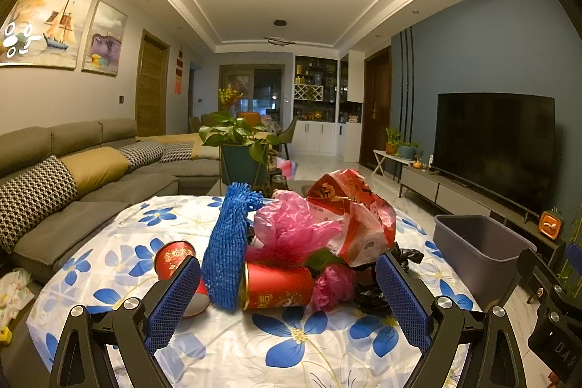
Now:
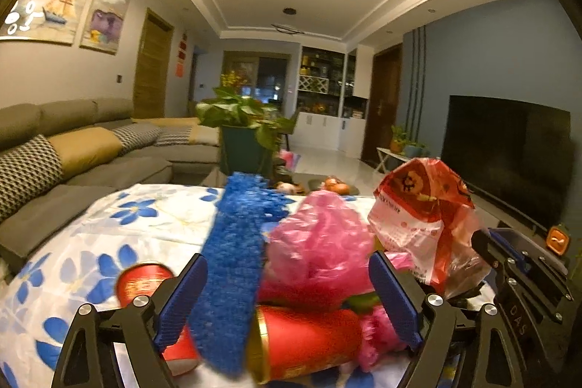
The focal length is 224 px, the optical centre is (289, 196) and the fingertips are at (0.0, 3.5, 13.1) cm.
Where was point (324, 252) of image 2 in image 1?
[286, 224]
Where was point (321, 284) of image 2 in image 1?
[284, 243]
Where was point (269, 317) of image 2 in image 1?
[250, 266]
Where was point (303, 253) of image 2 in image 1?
[272, 223]
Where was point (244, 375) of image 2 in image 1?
[237, 309]
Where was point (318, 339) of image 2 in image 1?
[281, 280]
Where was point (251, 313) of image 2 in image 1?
[241, 265]
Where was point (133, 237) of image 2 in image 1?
[160, 233]
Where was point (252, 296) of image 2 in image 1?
[241, 255]
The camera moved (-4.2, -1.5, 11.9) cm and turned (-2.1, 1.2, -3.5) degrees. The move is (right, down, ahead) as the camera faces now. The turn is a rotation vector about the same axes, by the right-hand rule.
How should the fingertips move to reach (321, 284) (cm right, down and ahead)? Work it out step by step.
In image 1: (284, 243)
Lens distortion: too large to triangulate
Depth ≈ 15.6 cm
Right of the camera ≈ 2.4 cm
Down from the camera ≈ 6.5 cm
From the fingertips = (right, down, depth) - fingertips = (2.4, 6.5, 15.6) - (0.0, 3.5, 13.1) = (2.4, 3.0, 2.5) cm
If I closed now, would that point be between the fingertips? no
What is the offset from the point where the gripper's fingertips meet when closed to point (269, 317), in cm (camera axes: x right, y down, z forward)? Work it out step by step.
In image 1: (250, 266)
Lens distortion: too large to triangulate
Depth ≈ 14.7 cm
Right of the camera ≈ -1.4 cm
Down from the camera ≈ 8.9 cm
From the fingertips = (right, down, depth) - fingertips = (-1.4, 8.9, 14.7) - (0.0, 3.5, 13.1) = (-1.4, 5.4, 1.6) cm
If I closed now, would that point be between the fingertips? no
